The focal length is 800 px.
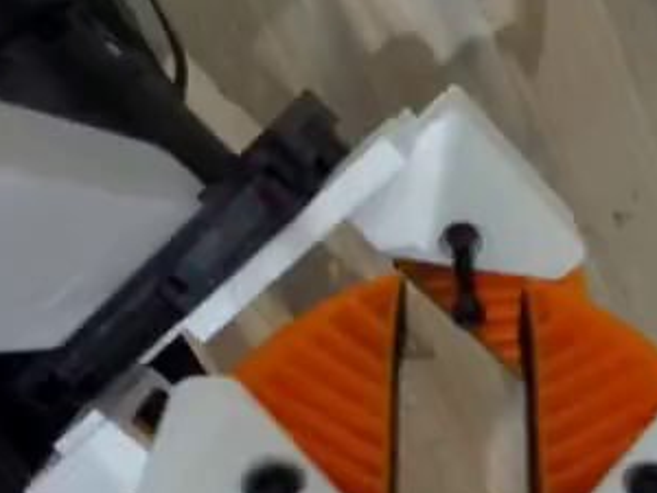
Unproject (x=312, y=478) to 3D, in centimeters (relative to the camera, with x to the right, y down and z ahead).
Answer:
(-0.2, 3.3, 11.4)

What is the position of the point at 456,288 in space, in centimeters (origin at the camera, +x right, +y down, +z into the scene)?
(3.3, 1.1, 20.6)

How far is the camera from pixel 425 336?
1.366ft

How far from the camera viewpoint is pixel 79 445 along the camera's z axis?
0.795 ft

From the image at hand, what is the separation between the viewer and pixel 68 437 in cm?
24.5

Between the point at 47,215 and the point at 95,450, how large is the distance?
0.102 m

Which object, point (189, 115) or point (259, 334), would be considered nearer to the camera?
point (189, 115)

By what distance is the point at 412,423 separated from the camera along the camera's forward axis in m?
0.442

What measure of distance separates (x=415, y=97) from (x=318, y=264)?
4.01 inches

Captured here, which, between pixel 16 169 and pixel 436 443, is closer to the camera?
pixel 16 169

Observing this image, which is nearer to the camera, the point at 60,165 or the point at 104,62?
the point at 60,165

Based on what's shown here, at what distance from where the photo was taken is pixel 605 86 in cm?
34.3

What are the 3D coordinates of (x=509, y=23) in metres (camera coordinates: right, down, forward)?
(0.079, -0.097, 0.344)

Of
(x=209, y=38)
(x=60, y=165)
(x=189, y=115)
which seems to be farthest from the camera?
(x=209, y=38)

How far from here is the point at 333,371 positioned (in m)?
0.141

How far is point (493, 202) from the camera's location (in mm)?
199

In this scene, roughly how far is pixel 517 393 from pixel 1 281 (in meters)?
0.304

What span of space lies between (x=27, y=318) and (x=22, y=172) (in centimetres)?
4.9

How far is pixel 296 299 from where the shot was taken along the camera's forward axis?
430 mm

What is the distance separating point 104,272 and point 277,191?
0.143 ft

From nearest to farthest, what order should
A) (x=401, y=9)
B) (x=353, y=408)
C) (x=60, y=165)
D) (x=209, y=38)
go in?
(x=353, y=408) < (x=60, y=165) < (x=401, y=9) < (x=209, y=38)

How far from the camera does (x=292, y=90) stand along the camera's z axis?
382mm

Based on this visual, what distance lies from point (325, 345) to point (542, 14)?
0.794 ft
